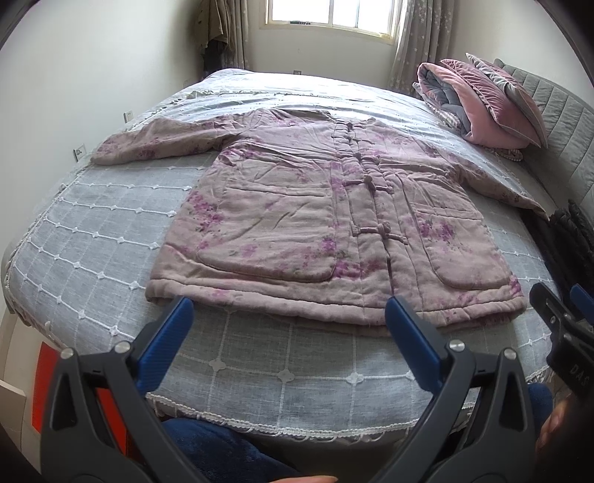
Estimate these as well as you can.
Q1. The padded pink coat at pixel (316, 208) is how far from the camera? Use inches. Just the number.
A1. 14.0

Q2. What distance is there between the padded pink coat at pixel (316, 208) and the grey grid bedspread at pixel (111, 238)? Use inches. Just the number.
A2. 14.0

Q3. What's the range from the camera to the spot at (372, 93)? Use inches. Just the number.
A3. 46.2

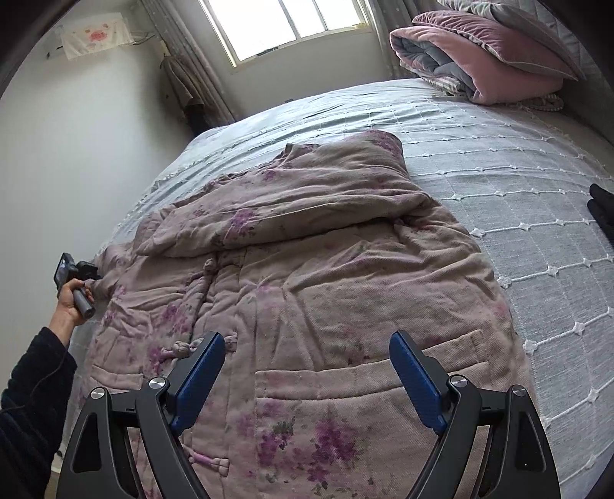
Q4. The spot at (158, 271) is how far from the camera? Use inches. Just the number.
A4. 13.4

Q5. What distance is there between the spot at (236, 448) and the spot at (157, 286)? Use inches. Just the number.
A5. 10.9

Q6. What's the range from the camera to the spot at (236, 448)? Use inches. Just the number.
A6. 5.5

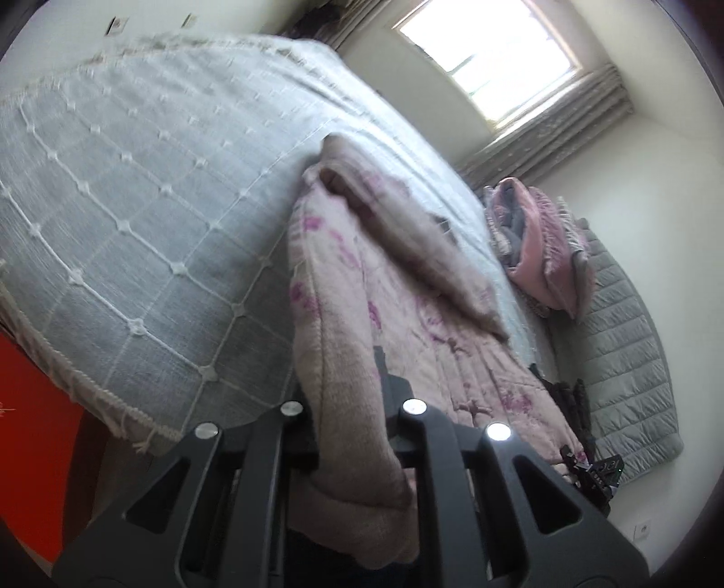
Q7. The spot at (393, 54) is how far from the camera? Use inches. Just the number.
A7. 73.1

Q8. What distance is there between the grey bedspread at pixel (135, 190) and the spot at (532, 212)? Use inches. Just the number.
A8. 61.1

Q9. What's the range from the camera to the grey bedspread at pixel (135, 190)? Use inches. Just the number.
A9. 8.6

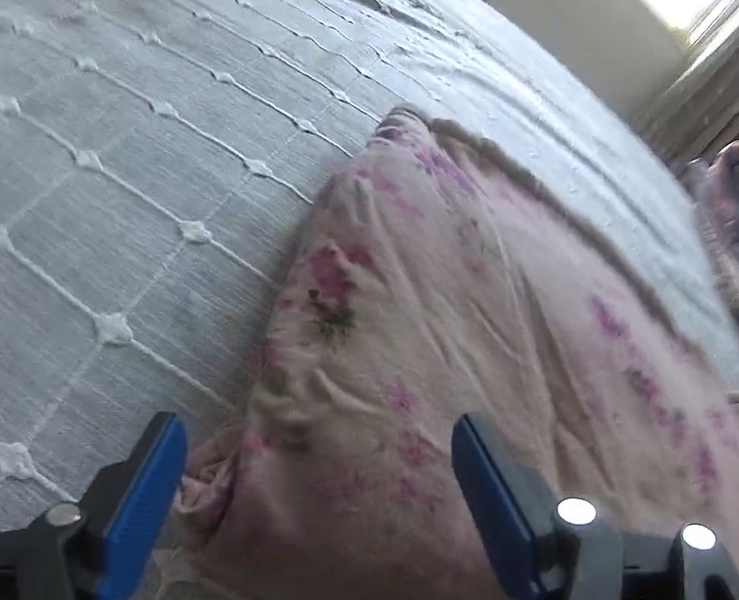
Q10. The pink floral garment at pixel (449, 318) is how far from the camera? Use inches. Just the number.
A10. 7.0

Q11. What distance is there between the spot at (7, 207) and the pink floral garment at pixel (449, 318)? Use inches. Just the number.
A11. 8.4

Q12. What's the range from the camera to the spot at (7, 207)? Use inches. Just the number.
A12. 6.8

